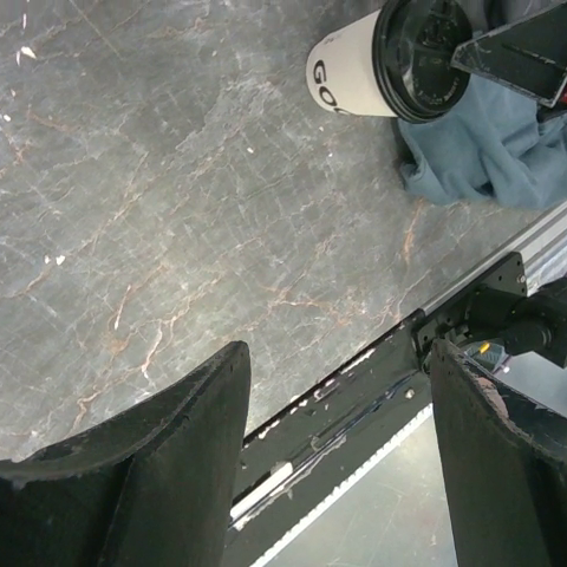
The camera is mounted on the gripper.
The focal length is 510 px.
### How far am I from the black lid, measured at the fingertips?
0.275 meters in a straight line.

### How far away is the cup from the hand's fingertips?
About 0.254 meters.

